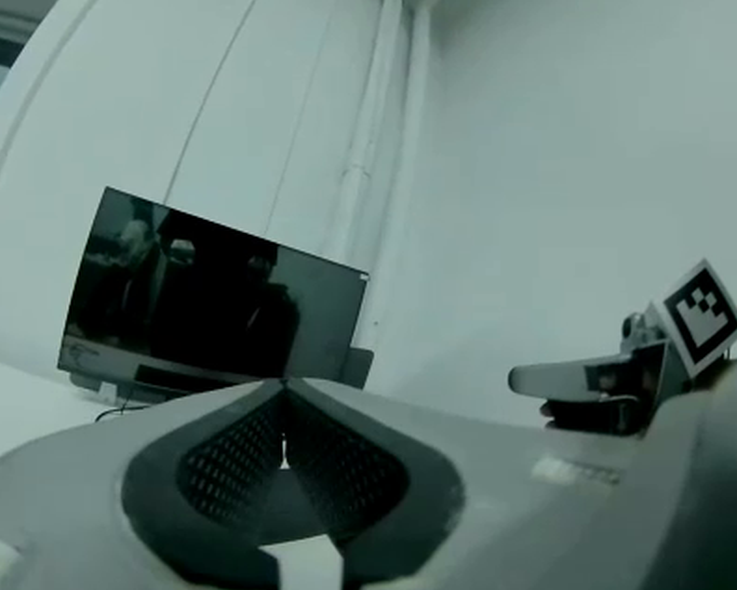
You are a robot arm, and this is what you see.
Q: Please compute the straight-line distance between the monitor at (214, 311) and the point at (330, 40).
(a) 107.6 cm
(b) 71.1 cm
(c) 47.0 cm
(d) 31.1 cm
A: a
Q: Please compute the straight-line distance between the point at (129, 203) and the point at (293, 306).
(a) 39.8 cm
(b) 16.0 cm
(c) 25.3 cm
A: a
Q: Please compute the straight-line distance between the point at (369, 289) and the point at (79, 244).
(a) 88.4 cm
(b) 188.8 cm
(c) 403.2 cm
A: a
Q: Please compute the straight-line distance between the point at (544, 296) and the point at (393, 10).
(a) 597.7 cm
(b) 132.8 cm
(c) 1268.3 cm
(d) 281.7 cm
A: b
